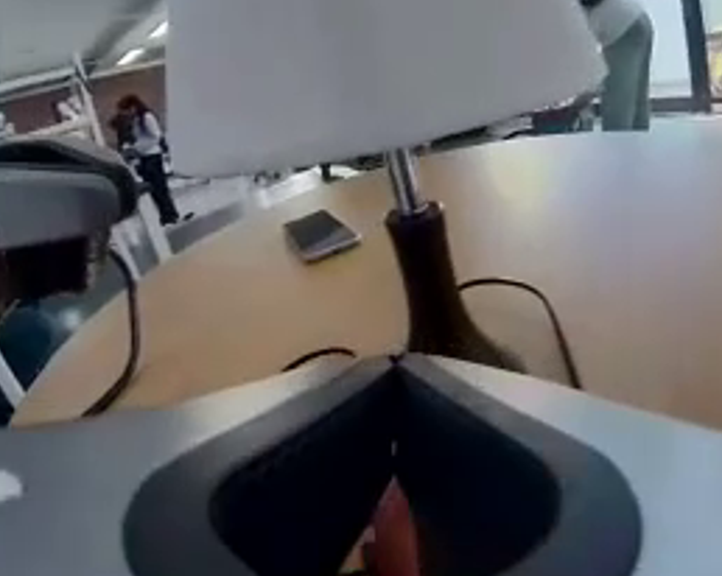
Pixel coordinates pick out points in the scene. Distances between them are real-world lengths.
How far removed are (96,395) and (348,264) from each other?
30.1 cm

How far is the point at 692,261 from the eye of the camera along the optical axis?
30.3cm

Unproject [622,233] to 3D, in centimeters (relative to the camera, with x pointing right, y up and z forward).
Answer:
(26.6, 4.3, 38.3)

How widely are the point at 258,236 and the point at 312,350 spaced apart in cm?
35.6

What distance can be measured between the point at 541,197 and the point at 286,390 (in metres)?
0.52

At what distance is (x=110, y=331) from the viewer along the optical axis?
1.668 feet

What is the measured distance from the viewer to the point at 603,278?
13.29 inches

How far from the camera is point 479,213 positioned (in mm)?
535

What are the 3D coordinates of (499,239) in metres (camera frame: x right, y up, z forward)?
(0.157, 0.051, 0.463)

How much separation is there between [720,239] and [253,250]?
0.59 metres

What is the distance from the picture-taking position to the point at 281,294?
1.595 ft

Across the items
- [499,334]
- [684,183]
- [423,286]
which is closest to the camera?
[423,286]

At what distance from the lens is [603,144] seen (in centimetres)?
63.4

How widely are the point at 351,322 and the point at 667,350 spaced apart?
260mm

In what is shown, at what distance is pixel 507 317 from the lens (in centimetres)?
34.1

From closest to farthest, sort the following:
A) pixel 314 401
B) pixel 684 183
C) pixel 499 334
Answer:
pixel 314 401 < pixel 499 334 < pixel 684 183

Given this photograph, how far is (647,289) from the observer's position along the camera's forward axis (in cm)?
30.1

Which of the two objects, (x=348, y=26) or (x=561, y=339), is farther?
(x=561, y=339)

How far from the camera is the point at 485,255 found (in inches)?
17.29

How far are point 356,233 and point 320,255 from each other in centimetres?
6.1

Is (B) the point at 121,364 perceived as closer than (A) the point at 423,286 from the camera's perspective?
No

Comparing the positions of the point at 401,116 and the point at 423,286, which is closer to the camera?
the point at 401,116

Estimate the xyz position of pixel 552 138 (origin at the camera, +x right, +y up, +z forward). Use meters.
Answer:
(0.386, 0.284, 0.748)
